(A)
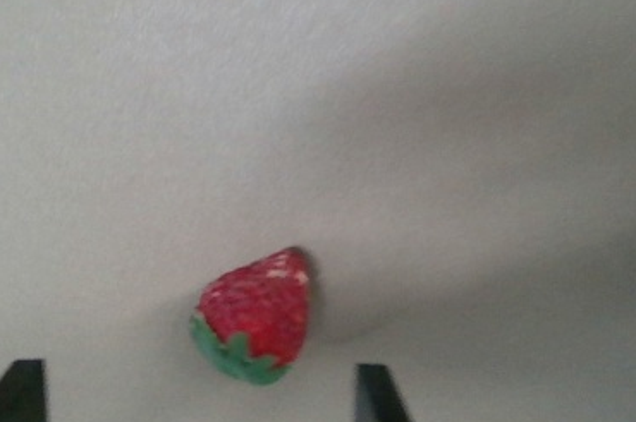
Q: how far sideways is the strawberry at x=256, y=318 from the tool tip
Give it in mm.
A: Right: 13 mm
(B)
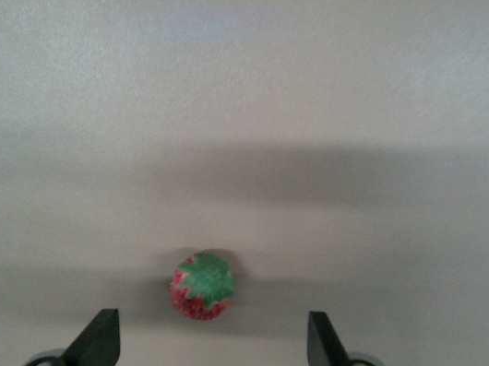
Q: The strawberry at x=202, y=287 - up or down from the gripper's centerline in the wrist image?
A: Up
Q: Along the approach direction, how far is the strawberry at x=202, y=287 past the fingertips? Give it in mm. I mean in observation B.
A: 7 mm
